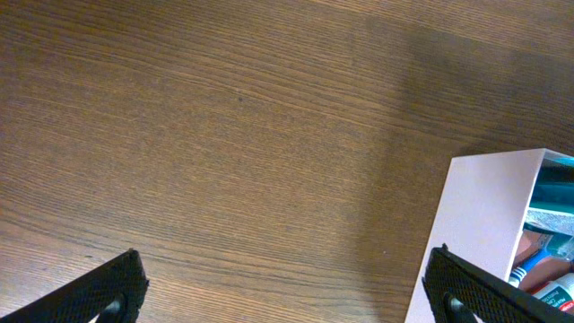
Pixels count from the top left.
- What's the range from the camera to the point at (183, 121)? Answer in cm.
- 26.4 cm
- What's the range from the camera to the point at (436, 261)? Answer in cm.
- 8.9 cm
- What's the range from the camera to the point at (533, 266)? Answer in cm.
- 25.9 cm
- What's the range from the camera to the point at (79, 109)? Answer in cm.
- 26.2 cm
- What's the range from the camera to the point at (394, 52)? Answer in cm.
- 27.3 cm
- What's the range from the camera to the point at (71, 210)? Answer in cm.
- 25.7 cm
